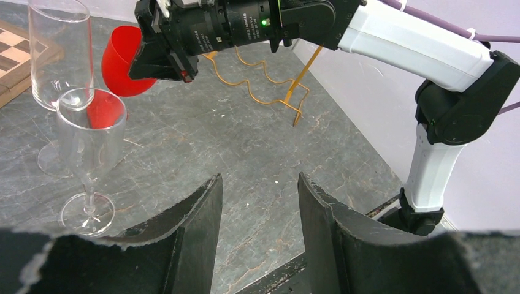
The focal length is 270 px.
Q1. The stem, left or right of the fingertips, and how much?
A1. Left: 24.5 centimeters

Q2. How far must you still advance to be level with the stem?
A2. 9.0 centimeters

